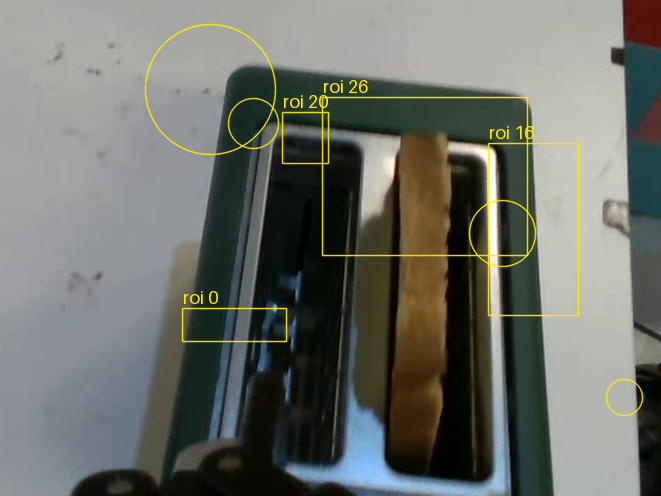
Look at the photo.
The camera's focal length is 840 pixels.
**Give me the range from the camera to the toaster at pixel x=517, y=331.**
0.295 metres.

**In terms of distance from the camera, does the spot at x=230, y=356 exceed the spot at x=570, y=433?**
No.

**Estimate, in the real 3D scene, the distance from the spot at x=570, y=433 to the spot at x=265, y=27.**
0.324 metres.

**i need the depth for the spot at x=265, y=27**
0.573 metres.

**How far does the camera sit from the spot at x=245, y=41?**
0.565 metres.

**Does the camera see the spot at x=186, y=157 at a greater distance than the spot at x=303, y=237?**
Yes.

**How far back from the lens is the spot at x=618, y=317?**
0.487 metres.

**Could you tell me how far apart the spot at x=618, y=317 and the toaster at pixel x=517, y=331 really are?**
0.216 metres.

